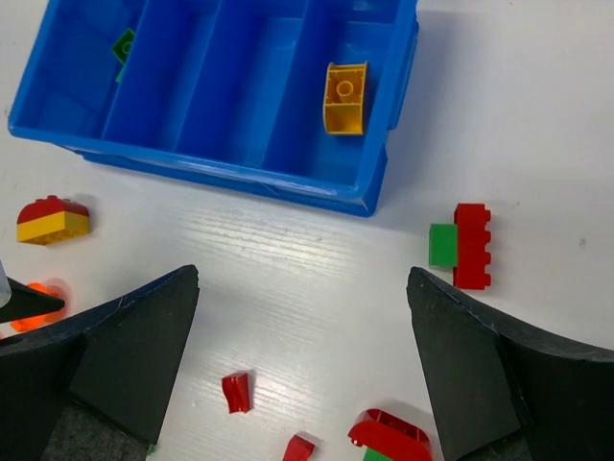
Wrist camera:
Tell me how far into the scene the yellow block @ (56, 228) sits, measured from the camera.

Its depth is about 38.1 centimeters.

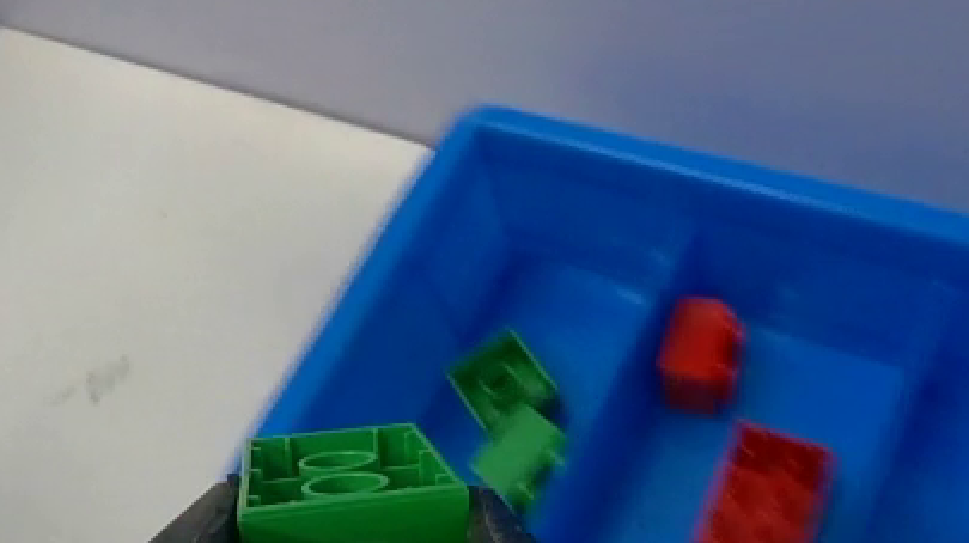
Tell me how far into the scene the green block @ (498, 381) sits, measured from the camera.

Its depth is about 36.3 centimeters.

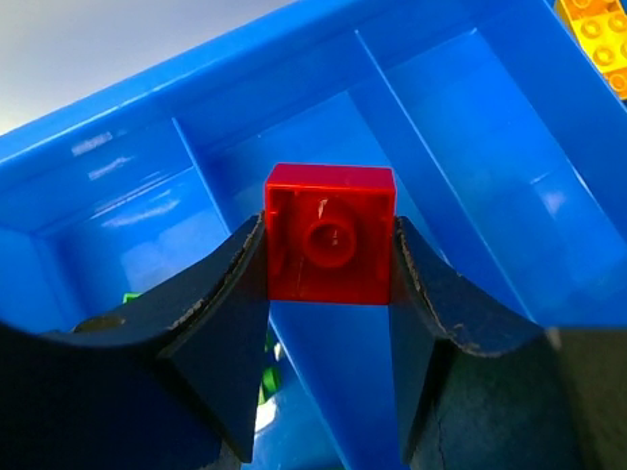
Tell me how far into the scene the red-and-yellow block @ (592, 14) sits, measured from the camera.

Its depth is about 27.6 centimeters.

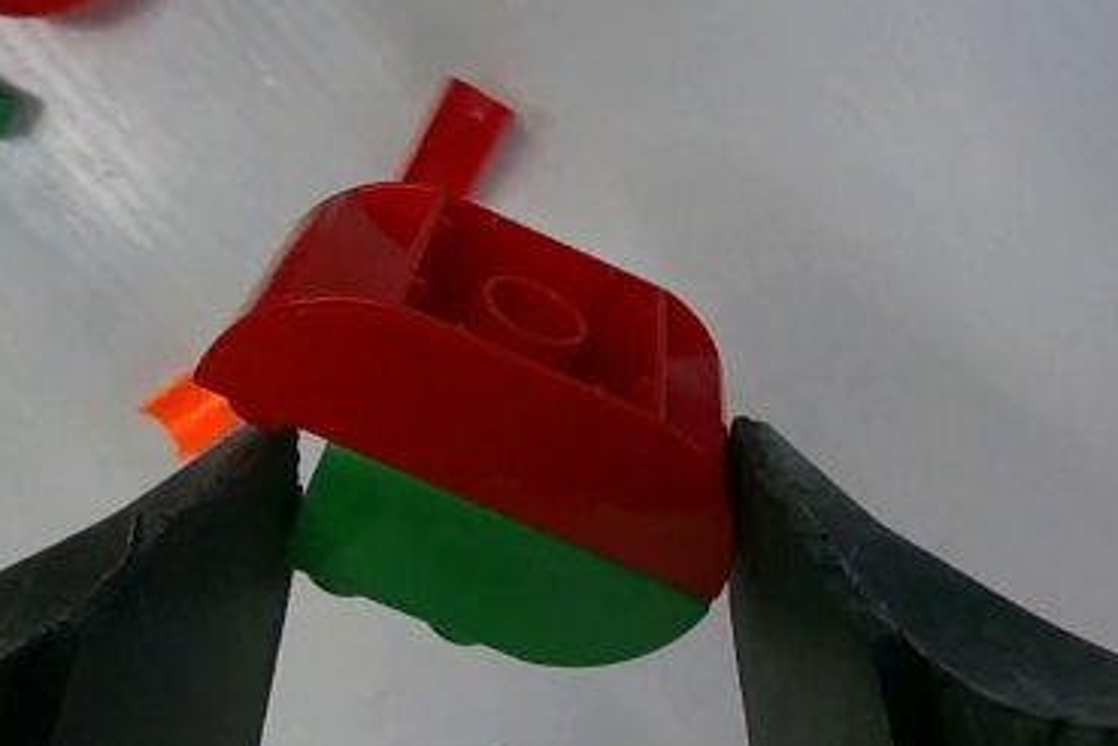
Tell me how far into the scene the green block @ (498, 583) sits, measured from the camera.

Its depth is about 13.6 centimeters.

